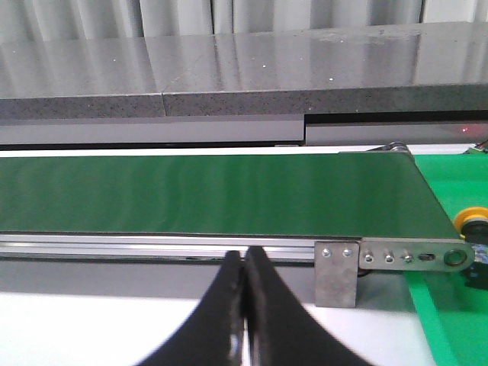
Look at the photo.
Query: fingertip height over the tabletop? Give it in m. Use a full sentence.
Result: The tool tip's height over the tabletop is 0.181 m.
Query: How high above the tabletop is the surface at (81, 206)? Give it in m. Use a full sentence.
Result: The surface at (81, 206) is 0.067 m above the tabletop.
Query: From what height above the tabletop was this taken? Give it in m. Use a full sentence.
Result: The camera is 0.268 m above the tabletop.
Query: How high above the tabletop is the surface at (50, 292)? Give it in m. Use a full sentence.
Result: Measured up from the tabletop, the surface at (50, 292) is at 0.000 m.
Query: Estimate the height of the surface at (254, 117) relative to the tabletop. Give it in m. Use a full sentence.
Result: Measured up from the tabletop, the surface at (254, 117) is at 0.039 m.
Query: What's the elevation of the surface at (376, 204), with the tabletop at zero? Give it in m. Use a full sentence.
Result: Measured up from the tabletop, the surface at (376, 204) is at 0.069 m.
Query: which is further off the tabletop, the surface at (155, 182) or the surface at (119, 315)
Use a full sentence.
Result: Of the surface at (155, 182) and the surface at (119, 315), the surface at (155, 182) is higher.
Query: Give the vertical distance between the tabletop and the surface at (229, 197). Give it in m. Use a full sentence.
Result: Measured up from the tabletop, the surface at (229, 197) is at 0.067 m.
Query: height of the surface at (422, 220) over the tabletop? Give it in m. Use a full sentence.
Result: Relative to the tabletop, the height of the surface at (422, 220) is 0.070 m.
